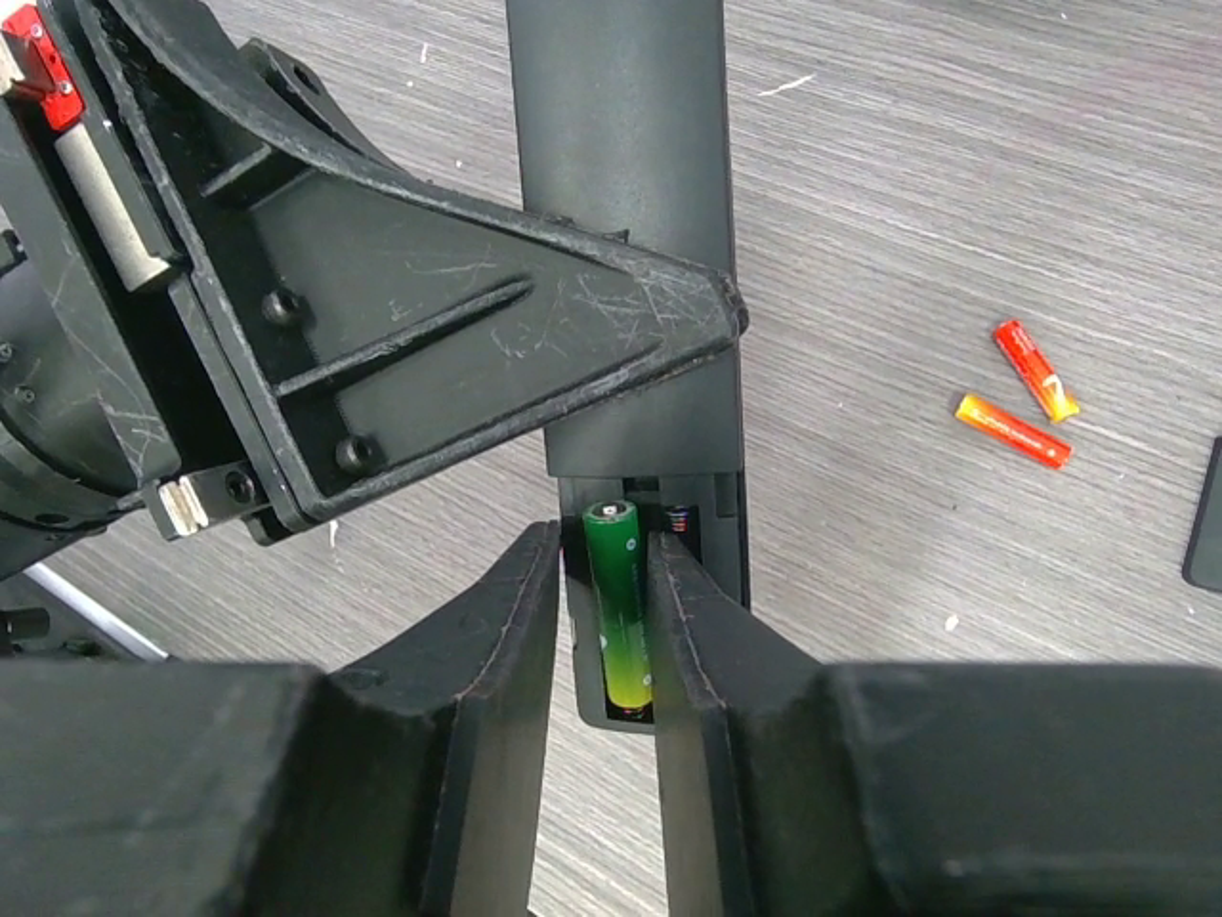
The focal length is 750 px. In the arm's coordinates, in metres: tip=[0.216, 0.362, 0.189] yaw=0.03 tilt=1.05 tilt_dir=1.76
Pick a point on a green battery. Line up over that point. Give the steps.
Green battery: at (613, 524)
Spot straight below the gripper: (599, 548)
Gap right in the image ~ 0.006 m
Gap up in the image ~ 0.004 m
Image right, in the arm's axes = (cos(yaw), sin(yaw)) = (cos(0.03), sin(0.03)) = (1.000, 0.030)
Image up, in the arm's axes = (-sin(yaw), cos(yaw)) = (-0.030, 1.000)
Move = gap right * image right + gap up * image up = 0.006 * (1.000, 0.030) + 0.004 * (-0.030, 1.000) = (0.006, 0.004) m
Target = tip + move = (0.216, 0.362) + (0.006, 0.004) = (0.222, 0.366) m
Distance to move = sqrt(0.006**2 + 0.004**2) = 0.007 m
Already lined up (within 0.02 m)? 0.007 < 0.02, so yes
